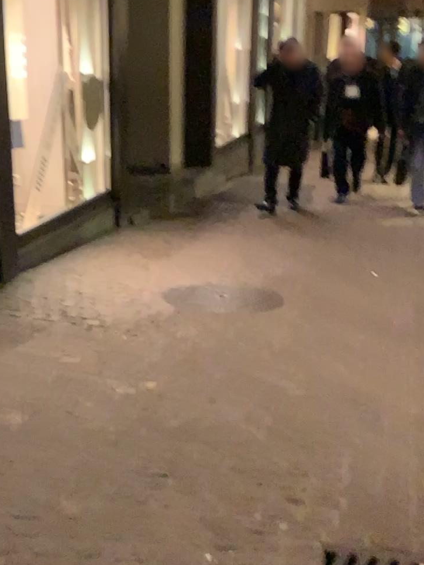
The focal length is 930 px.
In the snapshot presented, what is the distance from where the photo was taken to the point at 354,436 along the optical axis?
3.46m

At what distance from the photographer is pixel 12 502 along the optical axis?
282 cm

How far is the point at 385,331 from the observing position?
190 inches

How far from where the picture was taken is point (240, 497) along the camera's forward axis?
2.93m

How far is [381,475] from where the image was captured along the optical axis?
3.13m

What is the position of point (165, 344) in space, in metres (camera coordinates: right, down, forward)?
(-0.22, 0.30, 4.43)

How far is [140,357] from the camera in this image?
423 centimetres

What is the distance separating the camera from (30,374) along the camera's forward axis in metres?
3.94

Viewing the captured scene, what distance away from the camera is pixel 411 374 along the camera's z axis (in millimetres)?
4182

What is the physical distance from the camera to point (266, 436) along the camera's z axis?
3.42 metres
